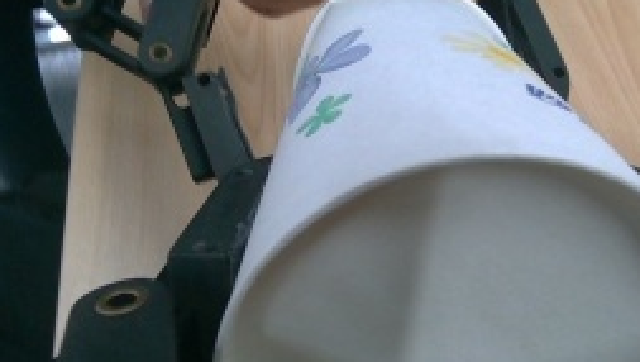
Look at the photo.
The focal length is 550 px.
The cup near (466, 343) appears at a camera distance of 0.070 m.
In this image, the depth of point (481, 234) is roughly 0.065 m.
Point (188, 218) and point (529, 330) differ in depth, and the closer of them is point (529, 330).
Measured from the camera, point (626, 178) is 0.059 m away.
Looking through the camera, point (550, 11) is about 0.332 m away.
